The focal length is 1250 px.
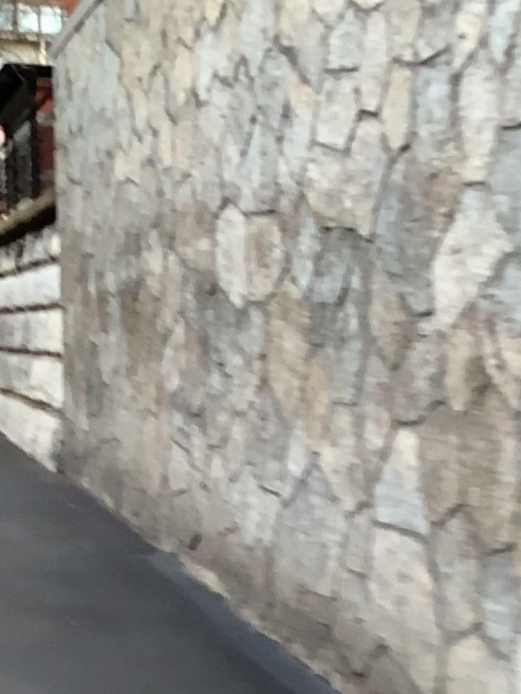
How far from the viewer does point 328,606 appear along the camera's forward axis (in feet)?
16.0

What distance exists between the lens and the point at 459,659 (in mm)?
3824

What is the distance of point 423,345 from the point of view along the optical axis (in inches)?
157

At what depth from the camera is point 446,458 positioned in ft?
12.7
